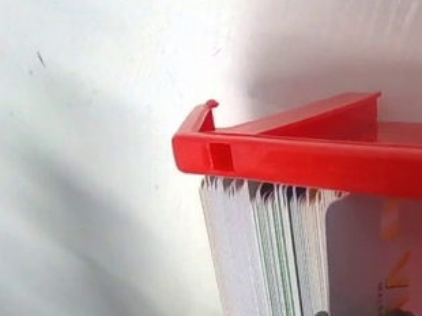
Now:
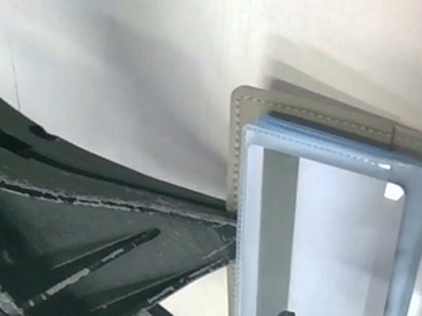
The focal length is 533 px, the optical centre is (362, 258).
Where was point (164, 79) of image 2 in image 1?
out of view
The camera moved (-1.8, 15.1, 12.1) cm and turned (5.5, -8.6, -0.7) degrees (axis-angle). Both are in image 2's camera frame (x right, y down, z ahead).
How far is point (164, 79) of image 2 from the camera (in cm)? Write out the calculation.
Match in image 1: out of view, so can't triangulate
Estimated depth ≈ 22.8 cm
